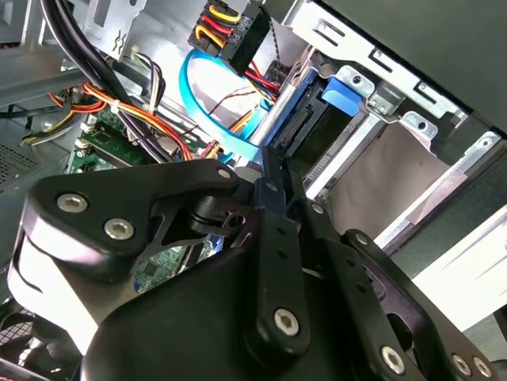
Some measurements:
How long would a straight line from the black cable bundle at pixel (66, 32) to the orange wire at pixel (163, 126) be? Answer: 8.0 cm
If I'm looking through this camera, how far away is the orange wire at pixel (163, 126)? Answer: 22.9 cm
